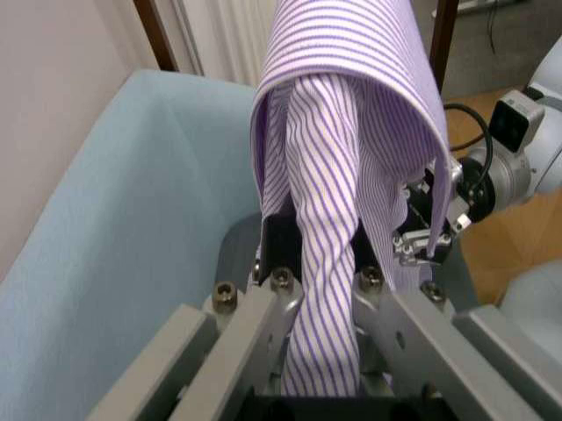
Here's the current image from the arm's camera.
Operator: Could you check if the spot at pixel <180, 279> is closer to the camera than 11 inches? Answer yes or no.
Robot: No
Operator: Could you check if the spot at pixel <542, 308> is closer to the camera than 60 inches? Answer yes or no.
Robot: Yes
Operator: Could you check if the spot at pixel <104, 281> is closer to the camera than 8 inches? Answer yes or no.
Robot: No
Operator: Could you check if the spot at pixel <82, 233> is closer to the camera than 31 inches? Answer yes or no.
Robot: Yes
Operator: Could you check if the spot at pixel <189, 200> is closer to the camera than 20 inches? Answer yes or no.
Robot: No
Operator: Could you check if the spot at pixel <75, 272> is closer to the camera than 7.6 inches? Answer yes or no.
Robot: No
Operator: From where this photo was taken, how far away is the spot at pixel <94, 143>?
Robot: Roughly 20.3 inches
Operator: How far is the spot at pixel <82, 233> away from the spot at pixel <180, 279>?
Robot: Roughly 9.1 inches
